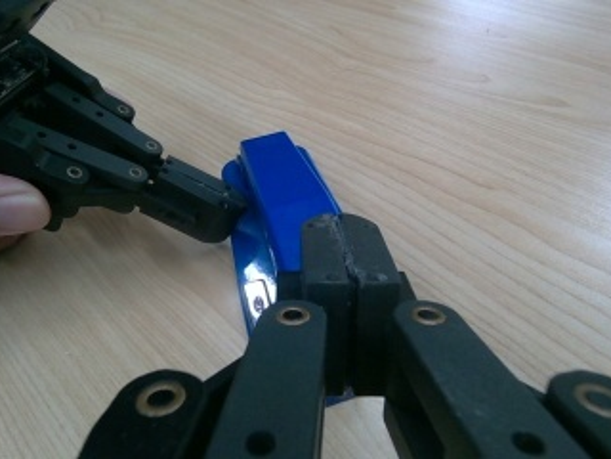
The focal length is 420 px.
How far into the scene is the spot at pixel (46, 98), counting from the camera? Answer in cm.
Somewhere near 16.0 centimetres.
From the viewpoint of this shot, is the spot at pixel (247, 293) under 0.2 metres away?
yes
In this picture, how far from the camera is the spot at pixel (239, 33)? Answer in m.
0.346 metres from the camera.
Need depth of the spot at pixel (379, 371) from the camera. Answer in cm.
Roughly 8.0 centimetres from the viewpoint.
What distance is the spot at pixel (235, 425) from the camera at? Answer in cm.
Maybe 4.9 centimetres.
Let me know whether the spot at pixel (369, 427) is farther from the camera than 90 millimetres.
yes
